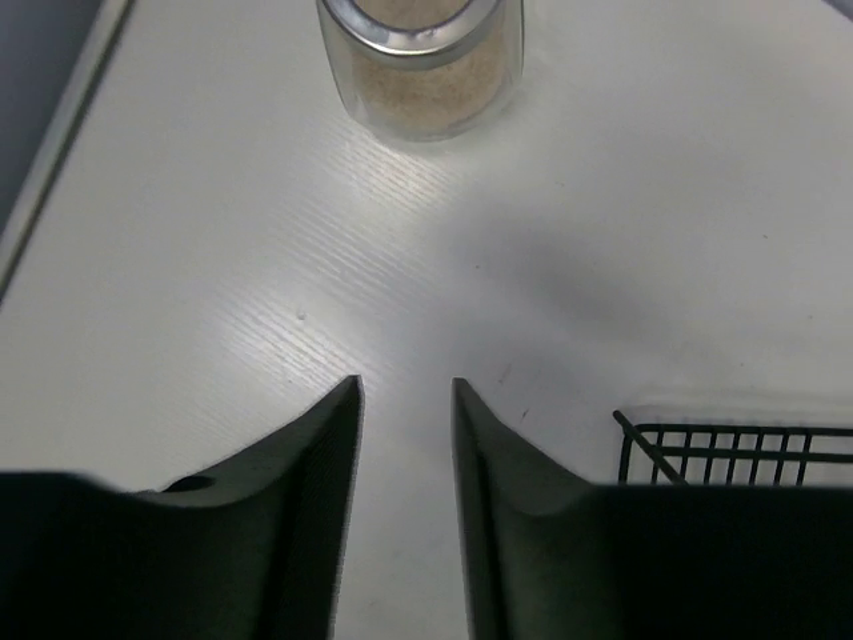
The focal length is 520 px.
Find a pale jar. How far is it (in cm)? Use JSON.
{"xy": [420, 68], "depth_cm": 18.9}
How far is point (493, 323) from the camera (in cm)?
29.3
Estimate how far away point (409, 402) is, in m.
0.305
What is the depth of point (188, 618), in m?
0.051
